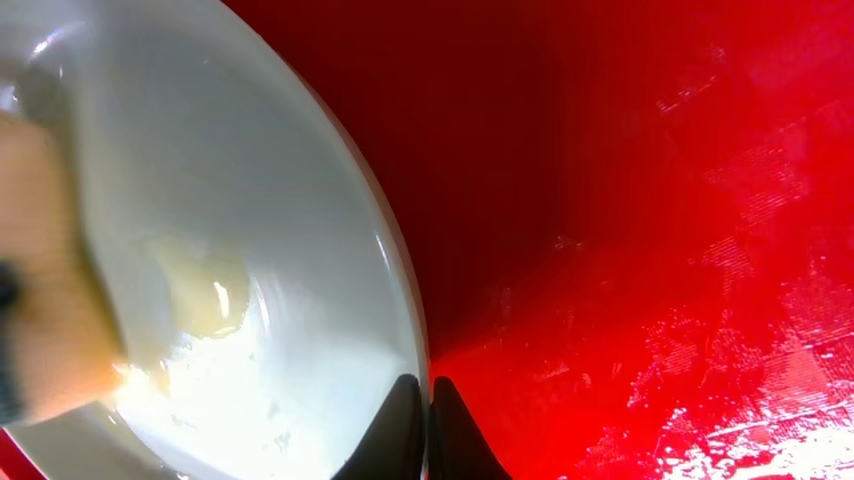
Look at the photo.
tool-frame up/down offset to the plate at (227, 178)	up: 4 centimetres
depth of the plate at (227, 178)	11 centimetres
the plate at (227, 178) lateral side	left
